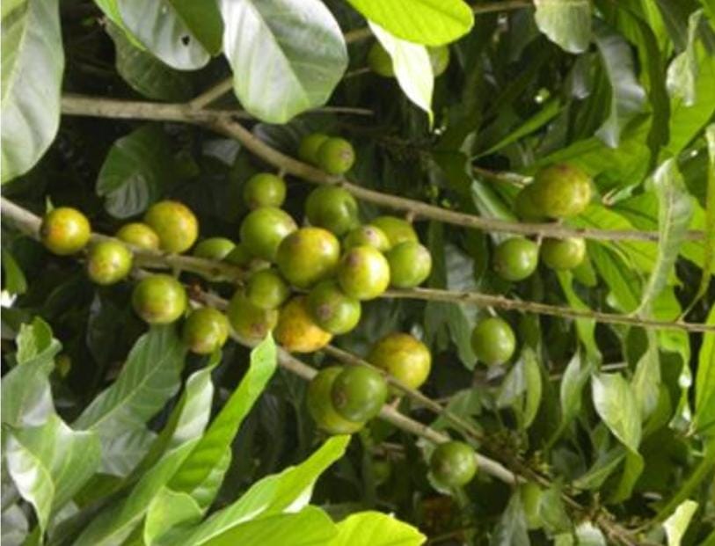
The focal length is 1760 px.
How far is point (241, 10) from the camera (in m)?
0.539
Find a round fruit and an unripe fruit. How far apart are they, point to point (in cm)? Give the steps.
Round fruit: at (325, 404), depth: about 69.1 cm
Unripe fruit: at (308, 256), depth: about 66.5 cm
Gap in the image plane: about 5.8 cm
Depth gap = 69.1 - 66.5 = 2.6 cm
Total distance = sqrt(gap in the image plane^2 + depth gap^2) = sqrt(5.8^2 + 2.6^2) = 6.4 cm
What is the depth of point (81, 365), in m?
0.793
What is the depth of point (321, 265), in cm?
66.8
